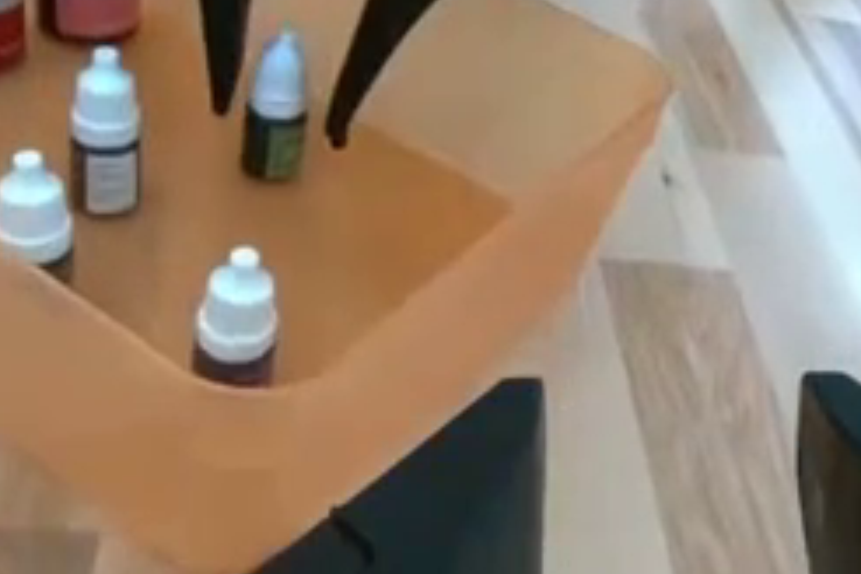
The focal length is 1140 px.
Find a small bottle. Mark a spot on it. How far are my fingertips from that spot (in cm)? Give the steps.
Where the fingertips would meet: at (683, 434), depth ≈ 11.0 cm
Small bottle: at (106, 113), depth ≈ 30.9 cm
Forward = object depth − fingertip depth = 30.9 − 11.0 = 19.9 cm
Right of the fingertips ≈ -13.9 cm
Down from the fingertips ≈ -5.2 cm
Total distance = √(forward² + right² + down²) = √(19.9² + (-13.9)² + (-5.2)²) = 24.8 cm
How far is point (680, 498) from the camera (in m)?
0.300
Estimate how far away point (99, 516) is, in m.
0.252
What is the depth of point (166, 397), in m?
0.211
